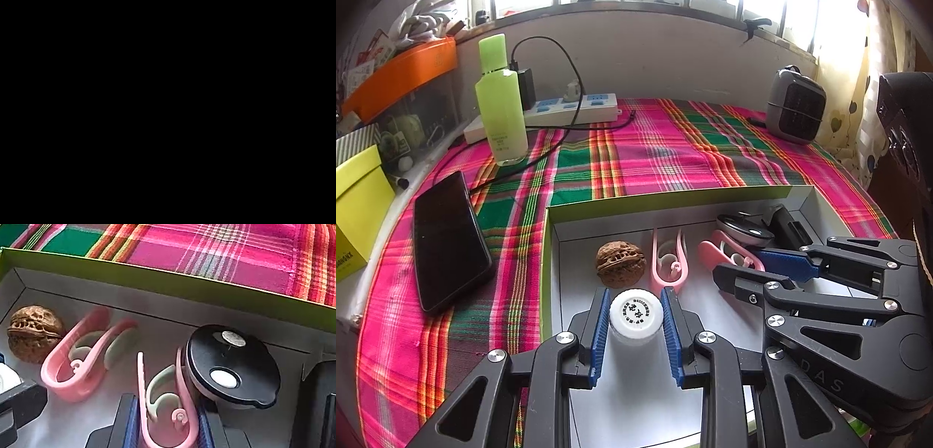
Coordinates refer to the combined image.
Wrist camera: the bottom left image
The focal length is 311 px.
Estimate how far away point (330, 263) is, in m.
0.170
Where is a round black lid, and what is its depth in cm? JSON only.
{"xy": [232, 366], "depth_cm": 11.6}
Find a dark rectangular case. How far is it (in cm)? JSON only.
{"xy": [330, 417], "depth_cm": 9.8}
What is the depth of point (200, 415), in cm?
10.7
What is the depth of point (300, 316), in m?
0.118
